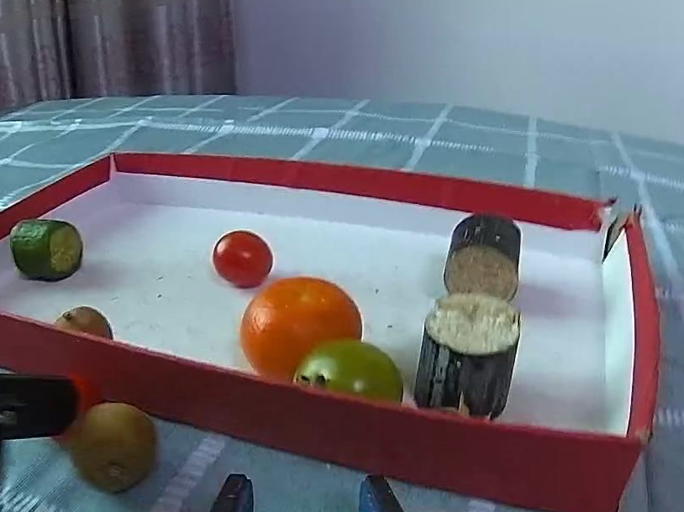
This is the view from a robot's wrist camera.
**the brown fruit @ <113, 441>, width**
around 3 centimetres

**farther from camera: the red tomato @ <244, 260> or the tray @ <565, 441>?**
the red tomato

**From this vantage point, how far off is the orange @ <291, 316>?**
around 22 centimetres

